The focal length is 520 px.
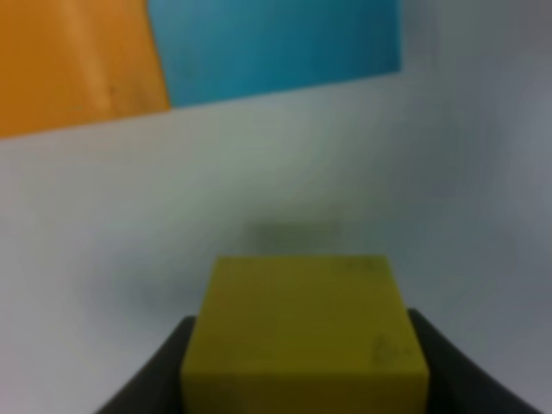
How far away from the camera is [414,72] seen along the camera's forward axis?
129mm

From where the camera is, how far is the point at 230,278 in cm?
11.8

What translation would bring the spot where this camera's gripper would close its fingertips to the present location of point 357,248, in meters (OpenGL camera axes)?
(0.019, 0.020, -0.030)

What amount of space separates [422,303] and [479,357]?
4.7 centimetres

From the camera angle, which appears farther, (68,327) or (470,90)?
(68,327)

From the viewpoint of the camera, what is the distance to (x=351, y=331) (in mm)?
101

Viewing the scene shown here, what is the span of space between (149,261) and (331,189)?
0.183 ft

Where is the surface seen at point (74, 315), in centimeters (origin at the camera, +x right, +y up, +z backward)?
(-5.9, -3.1, -15.6)

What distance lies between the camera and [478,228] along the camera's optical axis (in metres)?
0.149

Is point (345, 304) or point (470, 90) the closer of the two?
point (345, 304)

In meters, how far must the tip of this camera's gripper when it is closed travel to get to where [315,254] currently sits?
0.036

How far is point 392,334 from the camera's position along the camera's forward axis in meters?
0.100

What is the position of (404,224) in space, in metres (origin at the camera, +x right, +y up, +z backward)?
(0.037, -0.004, -0.147)

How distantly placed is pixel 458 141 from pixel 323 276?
53mm

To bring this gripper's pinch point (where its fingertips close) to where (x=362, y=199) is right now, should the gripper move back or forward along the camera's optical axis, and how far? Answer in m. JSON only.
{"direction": "forward", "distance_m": 0.024}

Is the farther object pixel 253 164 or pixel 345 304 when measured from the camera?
pixel 253 164

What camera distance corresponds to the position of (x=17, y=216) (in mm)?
141

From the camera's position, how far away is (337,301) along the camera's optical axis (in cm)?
11.0

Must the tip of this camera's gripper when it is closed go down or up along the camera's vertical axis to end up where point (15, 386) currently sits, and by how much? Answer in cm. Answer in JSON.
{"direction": "down", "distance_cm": 2.5}

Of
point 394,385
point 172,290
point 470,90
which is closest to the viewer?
point 394,385

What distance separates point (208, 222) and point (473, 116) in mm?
75

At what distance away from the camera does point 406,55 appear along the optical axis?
12.7cm

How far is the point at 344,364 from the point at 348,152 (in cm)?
6.2

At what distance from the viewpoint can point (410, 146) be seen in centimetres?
13.7

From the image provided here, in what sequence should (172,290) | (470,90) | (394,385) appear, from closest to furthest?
(394,385), (470,90), (172,290)

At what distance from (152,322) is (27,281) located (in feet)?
0.122

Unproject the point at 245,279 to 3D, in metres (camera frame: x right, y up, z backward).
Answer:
(-0.006, -0.016, -0.117)
